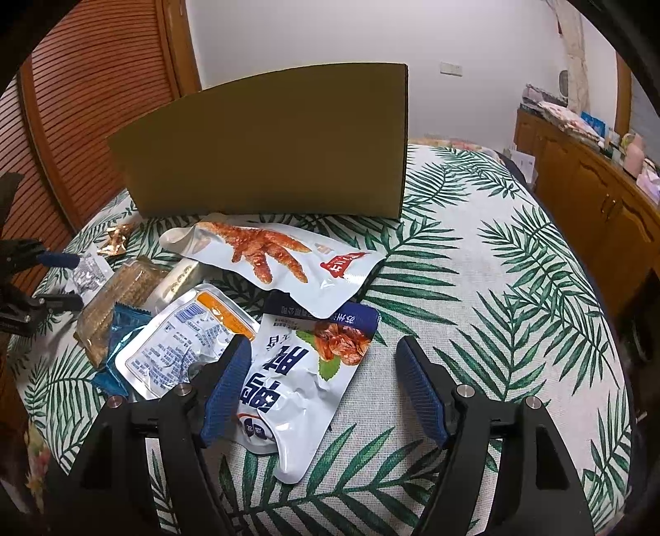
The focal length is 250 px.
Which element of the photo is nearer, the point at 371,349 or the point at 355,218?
the point at 371,349

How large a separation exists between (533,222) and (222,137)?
0.298m

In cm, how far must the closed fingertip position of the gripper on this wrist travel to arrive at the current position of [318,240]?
7.5

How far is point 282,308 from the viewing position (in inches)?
5.49

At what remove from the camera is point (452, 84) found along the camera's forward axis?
1296 millimetres

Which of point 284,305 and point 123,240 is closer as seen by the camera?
point 284,305

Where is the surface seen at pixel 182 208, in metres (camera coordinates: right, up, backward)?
(-0.153, 0.071, -0.241)

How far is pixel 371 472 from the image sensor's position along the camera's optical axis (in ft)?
0.273

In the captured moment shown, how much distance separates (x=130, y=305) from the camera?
0.473 feet

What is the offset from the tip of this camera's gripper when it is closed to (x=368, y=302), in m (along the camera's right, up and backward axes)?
(0.026, 0.020, -0.019)

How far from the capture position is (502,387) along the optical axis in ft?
0.323

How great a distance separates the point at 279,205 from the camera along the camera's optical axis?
0.710 feet

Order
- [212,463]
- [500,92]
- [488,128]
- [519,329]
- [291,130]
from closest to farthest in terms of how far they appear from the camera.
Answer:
1. [212,463]
2. [519,329]
3. [291,130]
4. [500,92]
5. [488,128]

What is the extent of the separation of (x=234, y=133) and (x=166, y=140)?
0.075 meters

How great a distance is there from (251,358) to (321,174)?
0.141 metres

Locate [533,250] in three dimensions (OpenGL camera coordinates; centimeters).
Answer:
(17.8, 2.0, -16.0)

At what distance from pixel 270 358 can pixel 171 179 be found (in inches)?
8.21

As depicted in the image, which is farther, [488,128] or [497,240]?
[488,128]

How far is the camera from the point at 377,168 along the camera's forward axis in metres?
0.170

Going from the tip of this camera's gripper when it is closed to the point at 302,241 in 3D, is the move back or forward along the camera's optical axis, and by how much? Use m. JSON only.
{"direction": "forward", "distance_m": 0.036}

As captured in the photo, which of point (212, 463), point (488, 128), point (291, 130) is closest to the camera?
point (212, 463)

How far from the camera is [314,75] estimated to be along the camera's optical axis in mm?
127

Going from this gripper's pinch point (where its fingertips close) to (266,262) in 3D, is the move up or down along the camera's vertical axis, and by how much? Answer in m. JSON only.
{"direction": "up", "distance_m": 0.043}

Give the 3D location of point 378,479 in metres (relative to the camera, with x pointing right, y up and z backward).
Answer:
(0.024, -0.088, -0.080)

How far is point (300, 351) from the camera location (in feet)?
0.378

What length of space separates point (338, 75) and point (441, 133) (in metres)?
2.017

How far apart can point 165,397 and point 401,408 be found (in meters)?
0.099
